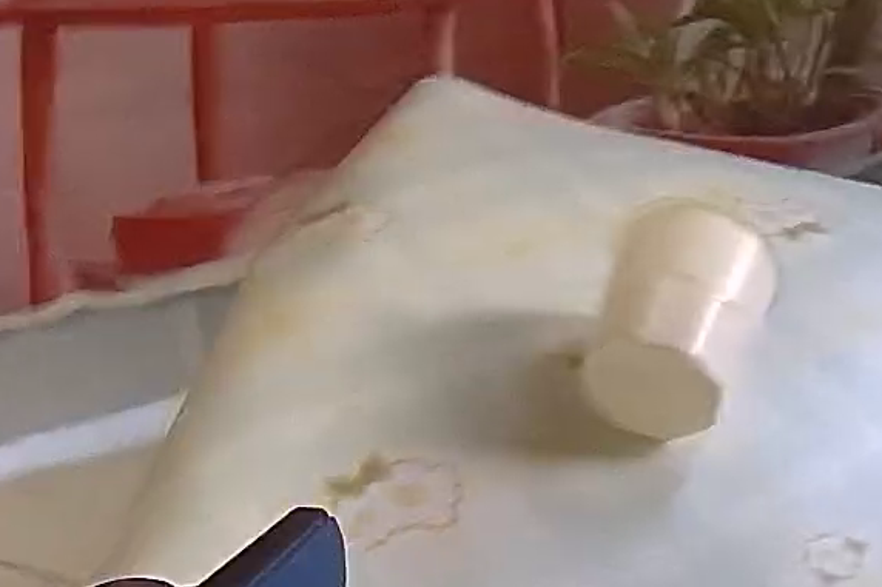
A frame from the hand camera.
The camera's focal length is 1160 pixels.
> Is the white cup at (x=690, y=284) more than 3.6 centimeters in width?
Yep
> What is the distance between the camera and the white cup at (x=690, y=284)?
38.6 centimeters
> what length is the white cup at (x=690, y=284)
8.3 centimeters
